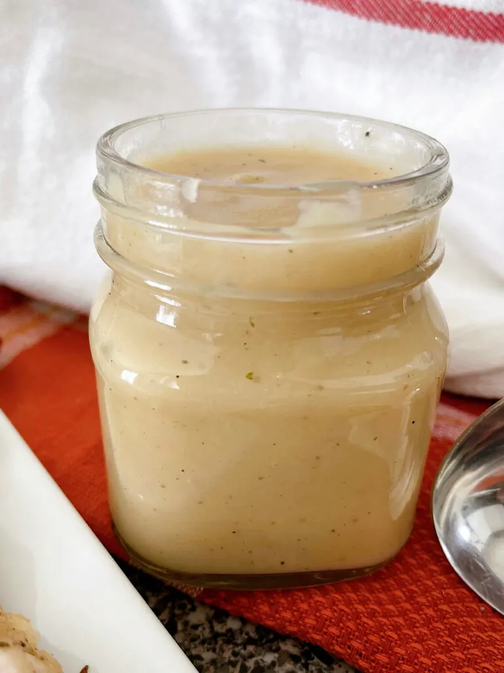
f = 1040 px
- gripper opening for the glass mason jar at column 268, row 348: 7.0 centimeters.
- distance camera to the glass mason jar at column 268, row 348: 20.1 centimeters.
